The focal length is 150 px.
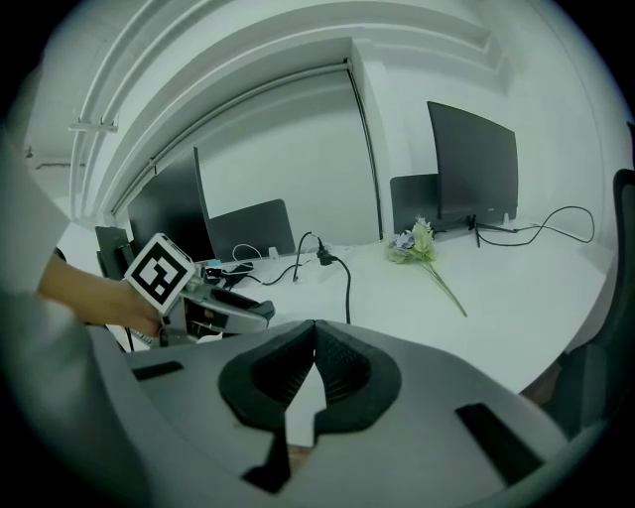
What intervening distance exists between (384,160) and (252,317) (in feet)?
2.391

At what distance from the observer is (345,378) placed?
0.069 metres

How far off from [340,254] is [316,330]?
1.337 ft

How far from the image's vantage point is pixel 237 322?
0.544 feet

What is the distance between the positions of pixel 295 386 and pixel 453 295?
32.6 centimetres

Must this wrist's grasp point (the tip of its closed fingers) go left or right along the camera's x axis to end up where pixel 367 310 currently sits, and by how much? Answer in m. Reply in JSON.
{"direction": "right", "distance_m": 0.104}

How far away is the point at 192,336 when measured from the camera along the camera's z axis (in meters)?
0.150

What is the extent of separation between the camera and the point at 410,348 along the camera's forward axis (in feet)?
0.206

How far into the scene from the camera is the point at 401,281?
32.8cm

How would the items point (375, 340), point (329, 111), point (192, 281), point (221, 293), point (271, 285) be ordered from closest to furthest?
point (375, 340) → point (192, 281) → point (221, 293) → point (271, 285) → point (329, 111)

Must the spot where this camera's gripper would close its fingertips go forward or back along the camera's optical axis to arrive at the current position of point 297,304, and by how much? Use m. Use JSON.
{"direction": "forward", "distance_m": 0.226}

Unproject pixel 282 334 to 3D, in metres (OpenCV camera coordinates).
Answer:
(-0.022, 0.052, 0.083)

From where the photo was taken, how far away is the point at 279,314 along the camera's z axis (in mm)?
310

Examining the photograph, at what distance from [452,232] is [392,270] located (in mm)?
426

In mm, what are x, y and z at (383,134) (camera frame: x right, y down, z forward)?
(273, -479, 502)

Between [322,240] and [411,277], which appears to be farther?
[322,240]

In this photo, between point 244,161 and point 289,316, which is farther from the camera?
point 244,161

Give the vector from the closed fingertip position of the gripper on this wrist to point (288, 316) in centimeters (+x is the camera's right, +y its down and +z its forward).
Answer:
(-5.5, 8.8, 19.3)

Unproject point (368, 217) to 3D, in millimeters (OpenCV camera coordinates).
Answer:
(289, -180, 814)

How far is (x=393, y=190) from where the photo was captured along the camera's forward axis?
510 mm

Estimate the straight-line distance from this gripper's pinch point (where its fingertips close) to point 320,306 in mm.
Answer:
216

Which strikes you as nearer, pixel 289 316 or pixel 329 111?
pixel 289 316

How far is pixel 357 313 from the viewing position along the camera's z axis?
268 mm

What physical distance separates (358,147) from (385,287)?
2.427ft

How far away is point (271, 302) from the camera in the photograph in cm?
23.7

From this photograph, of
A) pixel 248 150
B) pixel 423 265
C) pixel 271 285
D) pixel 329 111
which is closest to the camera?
pixel 423 265

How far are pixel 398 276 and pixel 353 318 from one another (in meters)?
0.177
